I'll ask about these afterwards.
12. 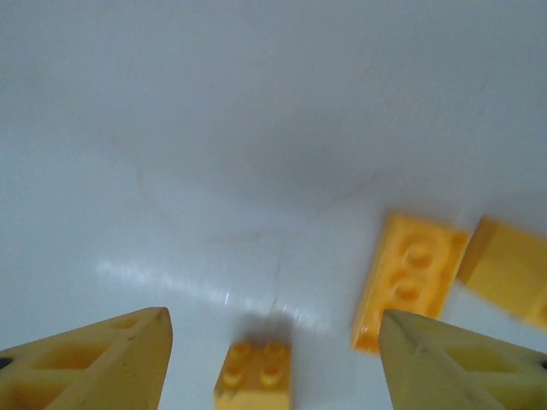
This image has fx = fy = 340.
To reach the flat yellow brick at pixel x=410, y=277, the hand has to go right.
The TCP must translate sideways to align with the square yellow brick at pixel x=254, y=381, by 9 mm left.
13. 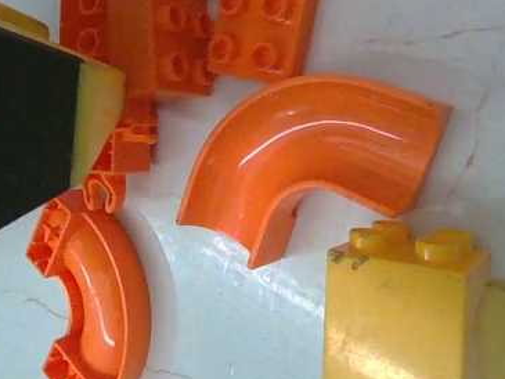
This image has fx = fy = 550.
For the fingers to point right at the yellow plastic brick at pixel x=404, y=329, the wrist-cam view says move down.
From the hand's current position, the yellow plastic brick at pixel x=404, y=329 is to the right.
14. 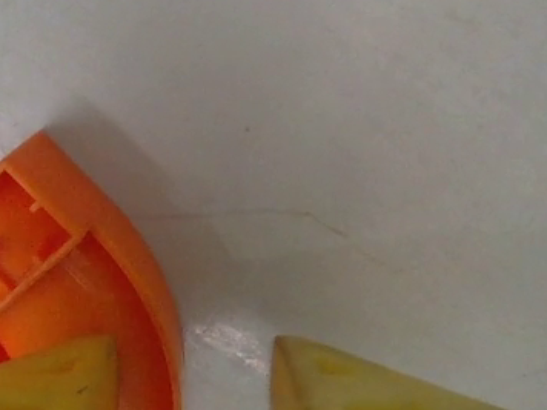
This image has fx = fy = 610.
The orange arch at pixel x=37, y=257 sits 30 mm from the gripper's fingertips.
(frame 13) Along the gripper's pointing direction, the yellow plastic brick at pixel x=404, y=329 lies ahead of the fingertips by 17 mm.
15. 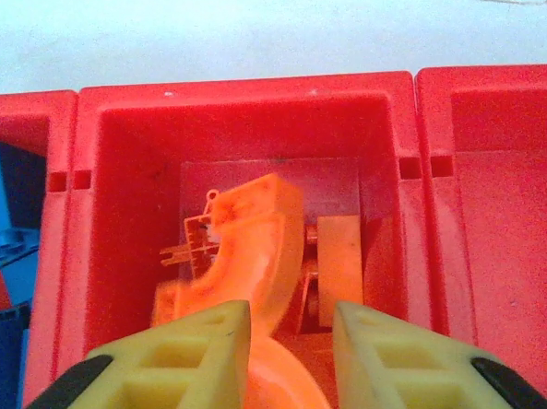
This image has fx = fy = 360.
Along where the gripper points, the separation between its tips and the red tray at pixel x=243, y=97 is 59 mm.
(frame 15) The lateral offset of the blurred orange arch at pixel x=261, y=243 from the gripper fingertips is 11 mm left.
